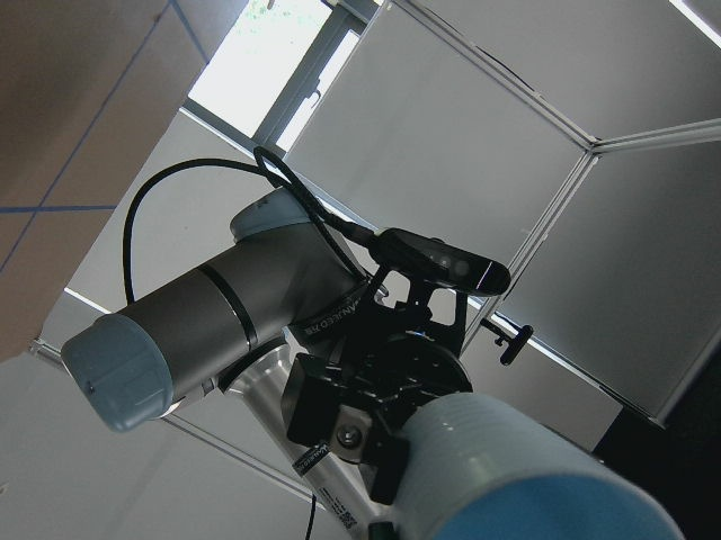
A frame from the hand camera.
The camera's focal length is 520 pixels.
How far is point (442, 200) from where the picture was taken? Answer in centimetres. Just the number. 256.0
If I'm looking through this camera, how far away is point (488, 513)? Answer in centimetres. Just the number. 21.2
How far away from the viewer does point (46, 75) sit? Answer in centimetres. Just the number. 63.0
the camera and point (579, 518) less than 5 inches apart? No
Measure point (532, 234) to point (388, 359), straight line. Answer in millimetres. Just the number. 1152
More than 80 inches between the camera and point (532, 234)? No
